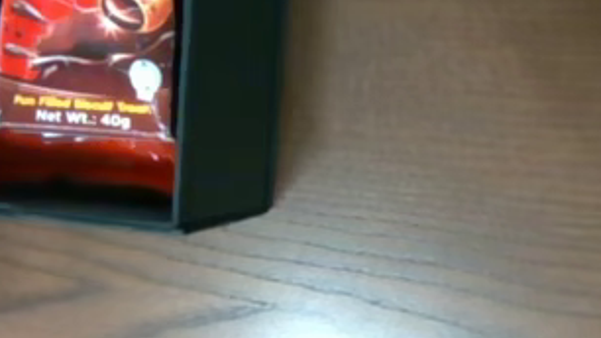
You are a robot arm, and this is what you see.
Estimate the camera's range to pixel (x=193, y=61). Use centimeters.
~21.8 cm

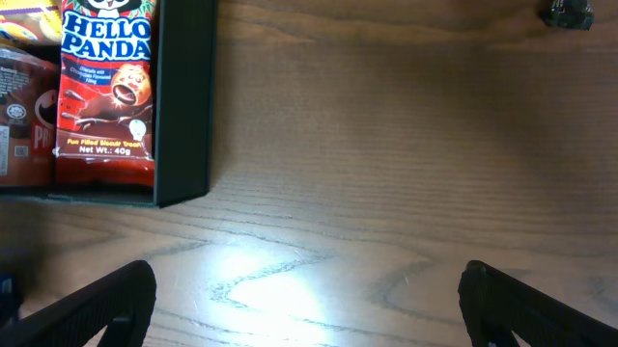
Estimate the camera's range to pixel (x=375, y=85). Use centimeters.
~26.4 cm

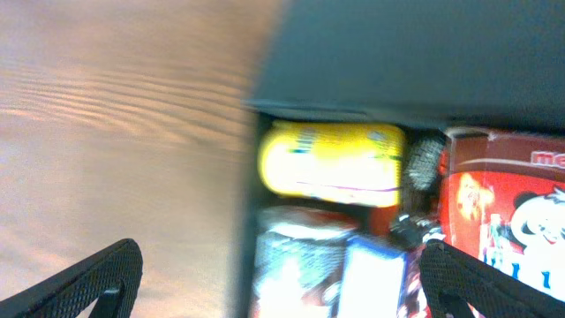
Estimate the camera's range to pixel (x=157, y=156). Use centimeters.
~35.2 cm

